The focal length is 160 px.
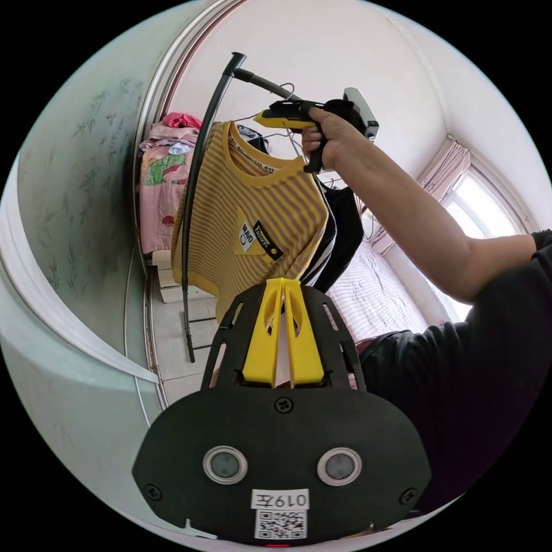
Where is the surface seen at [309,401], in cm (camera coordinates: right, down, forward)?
(1.1, 4.2, 4.7)

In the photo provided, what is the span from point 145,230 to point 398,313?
2225 mm

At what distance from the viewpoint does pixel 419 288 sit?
6.276 ft

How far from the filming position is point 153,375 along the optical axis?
2.339ft

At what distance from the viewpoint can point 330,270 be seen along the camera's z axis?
48.7 cm

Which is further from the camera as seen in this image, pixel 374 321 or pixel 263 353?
pixel 374 321

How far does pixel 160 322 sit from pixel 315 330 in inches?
55.14

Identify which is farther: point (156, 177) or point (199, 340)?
point (199, 340)

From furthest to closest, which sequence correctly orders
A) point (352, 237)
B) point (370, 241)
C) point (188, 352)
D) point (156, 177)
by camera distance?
point (370, 241) → point (188, 352) → point (156, 177) → point (352, 237)

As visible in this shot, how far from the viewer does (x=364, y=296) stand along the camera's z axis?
49.97 inches

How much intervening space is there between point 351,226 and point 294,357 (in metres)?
0.45

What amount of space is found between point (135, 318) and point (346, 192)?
1.31m

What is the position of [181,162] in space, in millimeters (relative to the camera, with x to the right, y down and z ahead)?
(-473, -576, 580)

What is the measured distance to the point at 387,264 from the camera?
2263mm

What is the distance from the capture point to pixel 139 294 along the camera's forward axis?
93.6cm

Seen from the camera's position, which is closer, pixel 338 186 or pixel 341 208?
pixel 341 208

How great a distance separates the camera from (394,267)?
2.22m

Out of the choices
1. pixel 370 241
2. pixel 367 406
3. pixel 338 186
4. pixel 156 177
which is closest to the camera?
pixel 367 406

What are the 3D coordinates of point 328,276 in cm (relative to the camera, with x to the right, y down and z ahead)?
(15.8, -1.1, 50.2)

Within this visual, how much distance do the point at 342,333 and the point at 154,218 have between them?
3.322 feet

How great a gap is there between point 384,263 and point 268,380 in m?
2.77

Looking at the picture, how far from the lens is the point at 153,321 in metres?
1.03

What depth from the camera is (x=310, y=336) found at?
0.08 meters
